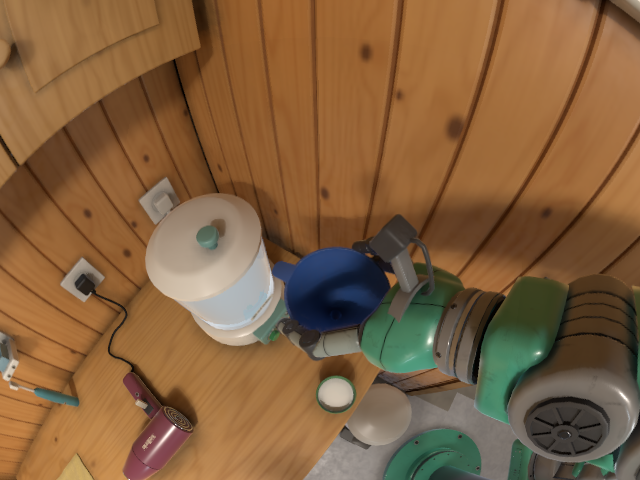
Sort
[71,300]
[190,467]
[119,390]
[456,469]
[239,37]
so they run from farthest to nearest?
1. [456,469]
2. [119,390]
3. [71,300]
4. [190,467]
5. [239,37]

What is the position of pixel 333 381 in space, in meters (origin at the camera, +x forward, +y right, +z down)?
(0.410, 0.024, 0.251)

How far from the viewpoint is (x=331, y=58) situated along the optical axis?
23.6cm

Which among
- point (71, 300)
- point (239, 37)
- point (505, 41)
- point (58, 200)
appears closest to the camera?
point (505, 41)

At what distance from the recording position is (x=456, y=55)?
164 millimetres

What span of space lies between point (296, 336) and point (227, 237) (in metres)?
0.180

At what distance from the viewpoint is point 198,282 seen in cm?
30.2

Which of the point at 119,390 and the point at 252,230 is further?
the point at 119,390

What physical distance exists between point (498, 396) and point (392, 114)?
26.8 centimetres

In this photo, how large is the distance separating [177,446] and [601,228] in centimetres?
70.5

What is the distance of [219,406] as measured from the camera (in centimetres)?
40.6

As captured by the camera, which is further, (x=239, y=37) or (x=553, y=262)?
(x=239, y=37)

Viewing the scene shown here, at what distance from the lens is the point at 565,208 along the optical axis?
0.184 meters

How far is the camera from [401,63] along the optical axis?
0.658 ft

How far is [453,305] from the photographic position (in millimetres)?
133

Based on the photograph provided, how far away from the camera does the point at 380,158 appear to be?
1.011 feet

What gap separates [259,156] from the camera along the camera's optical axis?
17.57 inches

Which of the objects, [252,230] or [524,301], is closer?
[524,301]

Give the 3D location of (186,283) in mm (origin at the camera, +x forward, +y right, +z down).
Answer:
(301, -173, 56)

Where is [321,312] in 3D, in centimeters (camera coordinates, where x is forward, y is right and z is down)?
(30.9, 0.2, 8.9)

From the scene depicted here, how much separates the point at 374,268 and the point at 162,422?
1.474 feet

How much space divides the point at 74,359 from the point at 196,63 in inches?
29.37

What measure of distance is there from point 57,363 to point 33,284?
247mm
